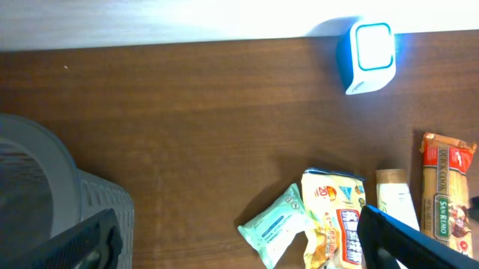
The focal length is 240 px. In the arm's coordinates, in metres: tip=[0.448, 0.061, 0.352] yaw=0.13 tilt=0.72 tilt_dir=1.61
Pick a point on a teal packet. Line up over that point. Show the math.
Teal packet: pixel (270, 231)
Spot straight below the gripper: (225, 204)
Error right in the picture ~ 0.077 m
Error up in the picture ~ -0.043 m
Picture right, in the arm's axes = (cos(yaw), sin(yaw)) = (cos(0.13), sin(0.13)) = (0.992, 0.130)
Picture up, in the arm's axes = (-sin(yaw), cos(yaw)) = (-0.130, 0.992)
Move = error right * picture right + error up * picture up = 0.077 * (0.992, 0.130) + (-0.043) * (-0.130, 0.992) = (0.082, -0.033) m
Goal = tip + move = (0.448, 0.061) + (0.082, -0.033) = (0.530, 0.028) m
Length of the move = sqrt(0.082**2 + (-0.033)**2) = 0.088 m
Already lined up (within 0.02 m)? 0.088 >= 0.02, so no
